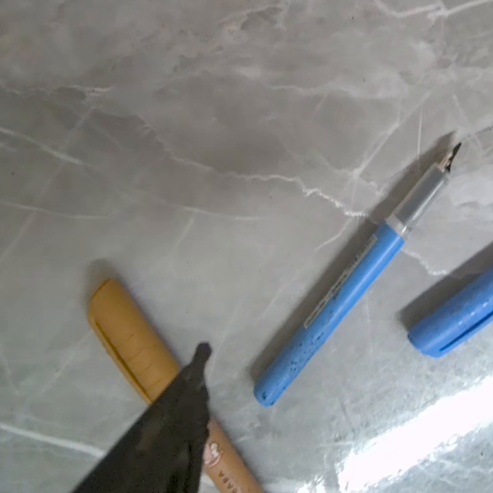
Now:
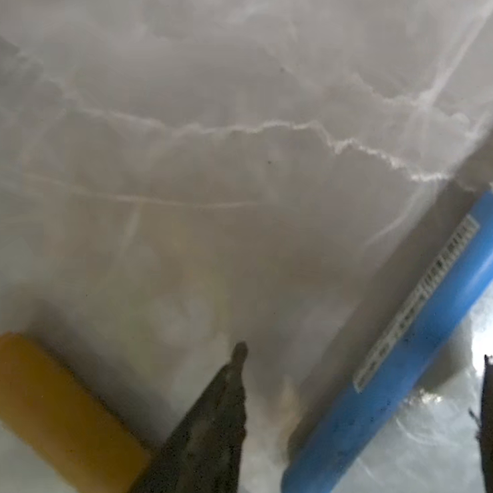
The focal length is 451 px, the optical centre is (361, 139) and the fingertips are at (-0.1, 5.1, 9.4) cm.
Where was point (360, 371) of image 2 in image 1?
[308, 317]
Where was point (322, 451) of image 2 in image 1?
[283, 363]
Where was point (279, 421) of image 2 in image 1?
[257, 350]
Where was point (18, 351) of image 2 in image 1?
[116, 290]
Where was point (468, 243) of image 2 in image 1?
[371, 249]
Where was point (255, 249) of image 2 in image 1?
[256, 245]
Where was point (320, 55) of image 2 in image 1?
[304, 144]
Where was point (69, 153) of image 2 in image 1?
[161, 180]
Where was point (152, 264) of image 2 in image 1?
[197, 248]
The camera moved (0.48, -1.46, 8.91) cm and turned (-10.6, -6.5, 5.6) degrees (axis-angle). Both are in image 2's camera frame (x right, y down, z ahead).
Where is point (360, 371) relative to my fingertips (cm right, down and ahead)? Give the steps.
Same point in image 1: (308, 317)
Lens distortion: small
Corrected for the turn = (308, 317) rotated by (10.6, 6.5, -5.6) degrees = (374, 227)
Parallax in y = 227 - 371 = -144 px
Pixels from centre = 227 - 139 = 88 px
Depth = (focal length × move down - pixels from centre × move ahead) / parallax = (451 × (-1.46) - 88 × 8.91) / (-144) = (-658.46 - 784.08) / (-144) = -1442.54 / (-144) = 10.0 cm
Right of the camera ≈ 0.0 cm
Down from the camera ≈ 4.8 cm
From the fingertips = (right, down, depth) - fingertips = (0.0, 4.8, 10.0) - (-0.1, 5.1, 9.4) = (0.1, -0.3, 0.6) cm
Between the fingers? maybe
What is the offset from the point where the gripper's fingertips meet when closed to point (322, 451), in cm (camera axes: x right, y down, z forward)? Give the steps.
Same point in image 1: (283, 363)
Lens distortion: small
Corrected for the turn = (283, 363) rotated by (10.6, 6.5, -5.6) degrees = (355, 269)
Parallax in y = 269 - 451 = -182 px
Pixels from centre = 269 - 139 = 130 px
Depth = (focal length × move down - pixels from centre × move ahead) / parallax = (451 × (-1.46) - 130 × 8.91) / (-182) = (-658.46 - 1158.3) / (-182) = -1816.76 / (-182) = 10.0 cm
Right of the camera ≈ -0.9 cm
Down from the camera ≈ 6.5 cm
From the fingertips = (right, down, depth) - fingertips = (-0.9, 6.5, 10.0) - (-0.1, 5.1, 9.4) = (-0.8, 1.4, 0.6) cm
Between the fingers? maybe
